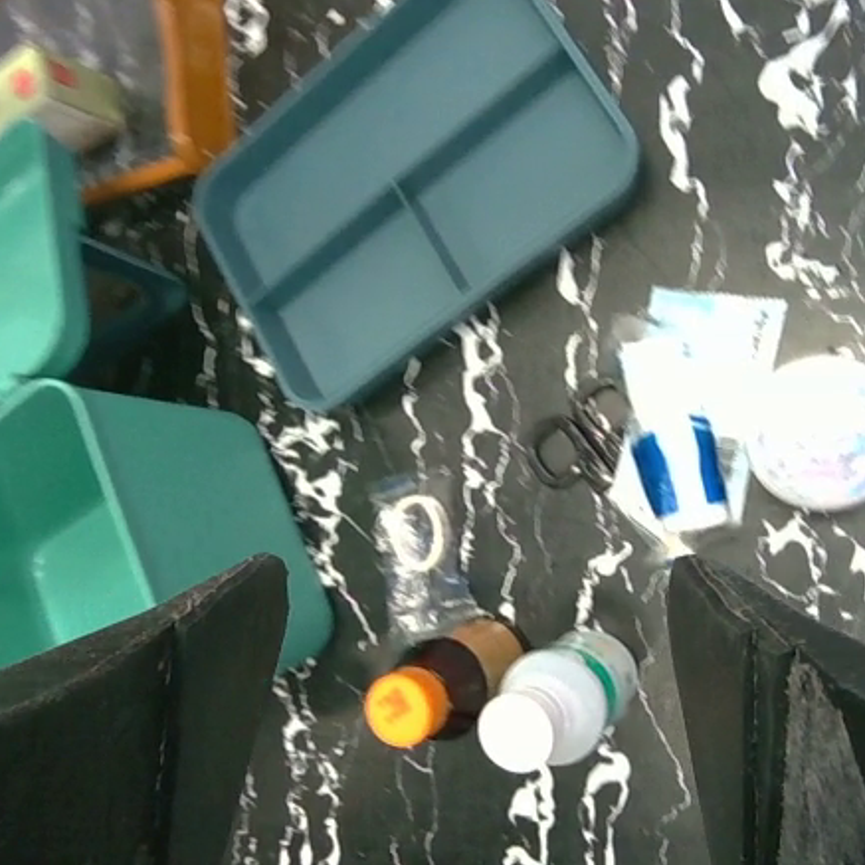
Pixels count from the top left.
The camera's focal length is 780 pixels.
The arm nudges the orange cap @ (408, 705) directly toward the bottle @ (553, 709). In which image direction does the orange cap @ (408, 705) move, right or left? Right.
Which way, left or right in the camera's view, would the orange cap @ (408, 705) move if kicked on the side turned away from the bottle @ (553, 709)? Right.
